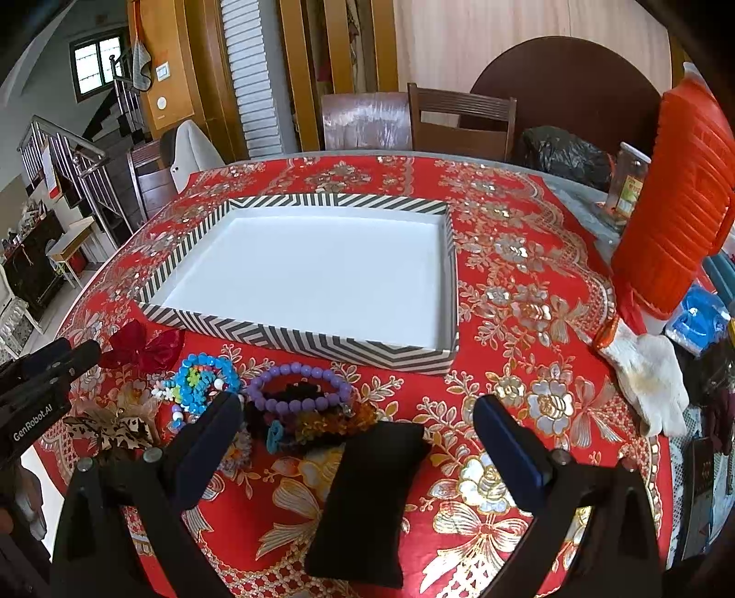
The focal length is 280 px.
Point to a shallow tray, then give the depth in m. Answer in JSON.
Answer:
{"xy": [294, 343], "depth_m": 0.219}

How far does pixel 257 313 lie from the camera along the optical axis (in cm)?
26.9

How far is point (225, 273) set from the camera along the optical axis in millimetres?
317

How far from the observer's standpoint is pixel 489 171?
1.628 feet

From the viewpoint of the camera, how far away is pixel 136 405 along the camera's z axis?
20.4 cm

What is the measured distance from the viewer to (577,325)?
0.750ft

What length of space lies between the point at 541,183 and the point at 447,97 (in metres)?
0.522

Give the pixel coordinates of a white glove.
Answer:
(648, 377)

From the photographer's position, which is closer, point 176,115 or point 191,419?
point 191,419

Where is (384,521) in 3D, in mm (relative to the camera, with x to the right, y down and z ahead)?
(16, 115, 126)

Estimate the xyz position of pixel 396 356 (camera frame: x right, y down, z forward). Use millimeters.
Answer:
(30, 30, 200)

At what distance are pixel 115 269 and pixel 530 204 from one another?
0.767 metres

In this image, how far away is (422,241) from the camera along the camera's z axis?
327mm

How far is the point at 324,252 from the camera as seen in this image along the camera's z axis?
1.066 feet

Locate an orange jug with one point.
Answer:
[675,193]

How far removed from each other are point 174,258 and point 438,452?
36.2 centimetres

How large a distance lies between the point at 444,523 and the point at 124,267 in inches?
22.57

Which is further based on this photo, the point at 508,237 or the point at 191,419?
the point at 508,237

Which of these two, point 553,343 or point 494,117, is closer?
point 553,343

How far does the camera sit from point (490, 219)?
364 mm
